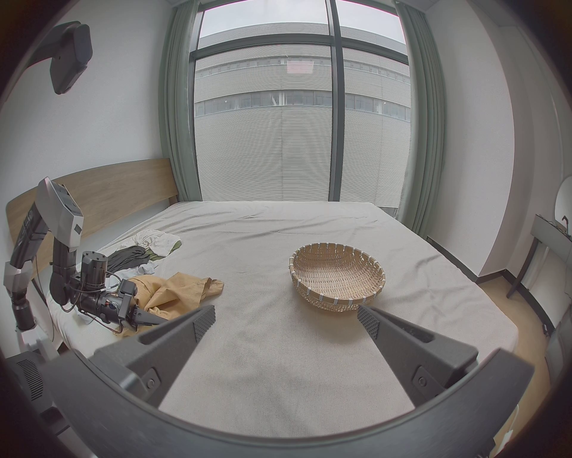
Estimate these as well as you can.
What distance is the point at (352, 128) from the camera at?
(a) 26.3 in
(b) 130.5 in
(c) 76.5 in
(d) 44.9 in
(d) 44.9 in
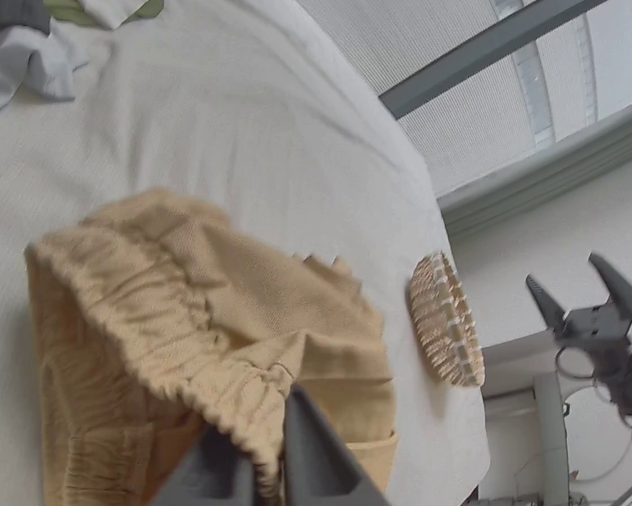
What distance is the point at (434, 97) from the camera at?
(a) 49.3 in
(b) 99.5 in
(a) 49.3 in
